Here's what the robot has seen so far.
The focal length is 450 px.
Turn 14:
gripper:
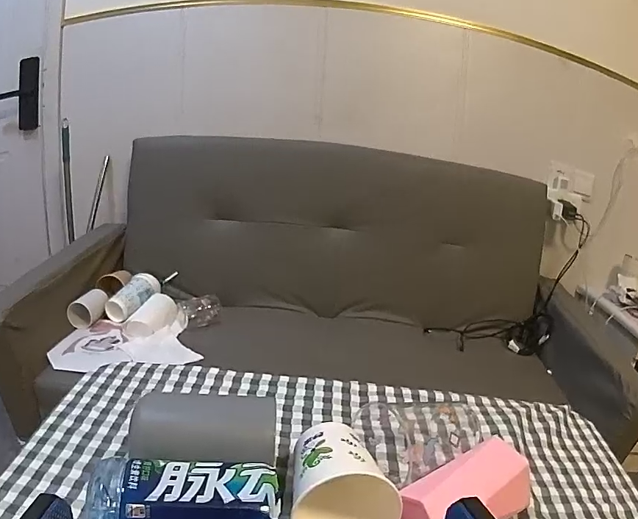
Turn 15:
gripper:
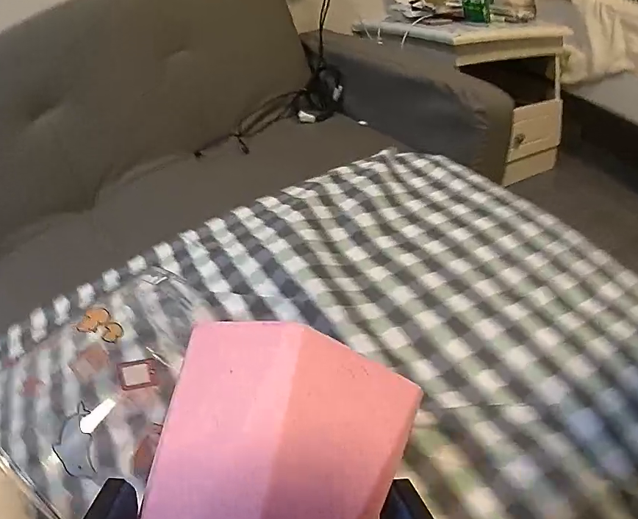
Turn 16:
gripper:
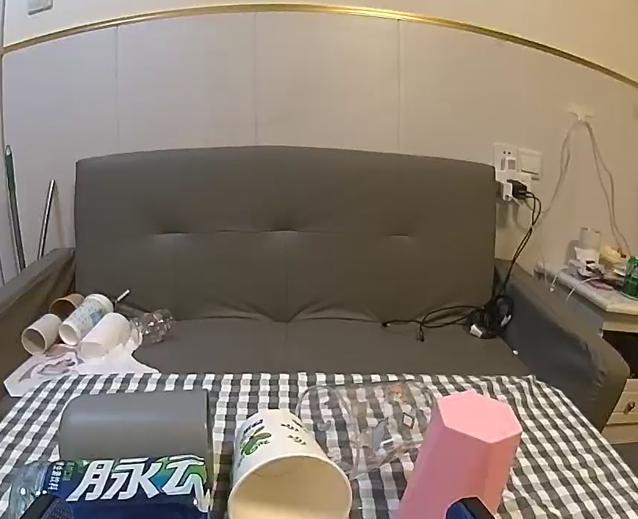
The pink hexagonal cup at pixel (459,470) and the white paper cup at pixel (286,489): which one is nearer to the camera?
The pink hexagonal cup
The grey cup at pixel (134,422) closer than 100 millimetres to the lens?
No
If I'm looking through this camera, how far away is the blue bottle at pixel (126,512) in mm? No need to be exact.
Roughly 181 millimetres
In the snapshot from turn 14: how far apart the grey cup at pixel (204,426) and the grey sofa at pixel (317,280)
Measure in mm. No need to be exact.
Roughly 922 millimetres
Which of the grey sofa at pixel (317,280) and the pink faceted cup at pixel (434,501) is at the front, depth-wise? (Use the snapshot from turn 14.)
The pink faceted cup
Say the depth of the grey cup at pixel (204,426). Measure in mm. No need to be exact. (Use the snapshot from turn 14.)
Roughly 277 millimetres
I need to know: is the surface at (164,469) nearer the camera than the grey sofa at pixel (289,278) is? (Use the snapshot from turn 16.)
Yes
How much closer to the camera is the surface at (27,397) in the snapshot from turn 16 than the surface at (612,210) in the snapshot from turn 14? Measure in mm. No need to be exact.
888 millimetres
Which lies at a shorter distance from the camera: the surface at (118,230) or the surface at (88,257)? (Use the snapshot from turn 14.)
The surface at (88,257)
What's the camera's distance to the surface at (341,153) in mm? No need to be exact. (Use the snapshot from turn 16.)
Roughly 1194 millimetres
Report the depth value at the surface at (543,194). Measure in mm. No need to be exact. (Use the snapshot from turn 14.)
Roughly 1186 millimetres
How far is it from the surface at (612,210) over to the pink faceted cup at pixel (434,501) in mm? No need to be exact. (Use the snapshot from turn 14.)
Roughly 1397 millimetres
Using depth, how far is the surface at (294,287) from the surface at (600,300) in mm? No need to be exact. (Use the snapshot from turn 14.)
Roughly 934 millimetres
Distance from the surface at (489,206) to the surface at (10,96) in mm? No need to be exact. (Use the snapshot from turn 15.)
Roughly 932 millimetres
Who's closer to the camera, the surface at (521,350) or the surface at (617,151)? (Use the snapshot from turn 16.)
The surface at (521,350)
